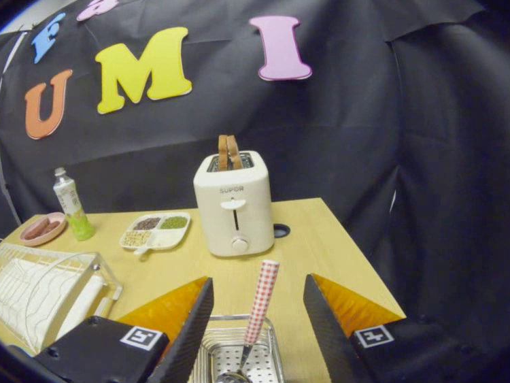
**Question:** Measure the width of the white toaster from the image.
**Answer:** Maybe 0.118 m.

